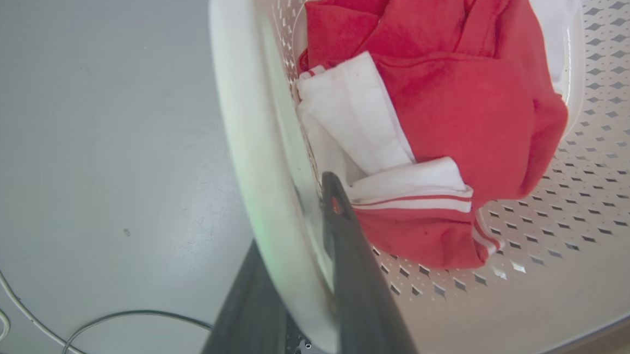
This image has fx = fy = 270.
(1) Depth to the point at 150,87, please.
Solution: 368 mm
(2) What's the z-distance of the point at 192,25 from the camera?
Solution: 357 mm
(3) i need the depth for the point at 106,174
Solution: 398 mm
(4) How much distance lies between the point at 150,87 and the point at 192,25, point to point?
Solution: 106 mm
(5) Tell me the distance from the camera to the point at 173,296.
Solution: 458 mm
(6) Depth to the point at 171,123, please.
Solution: 379 mm
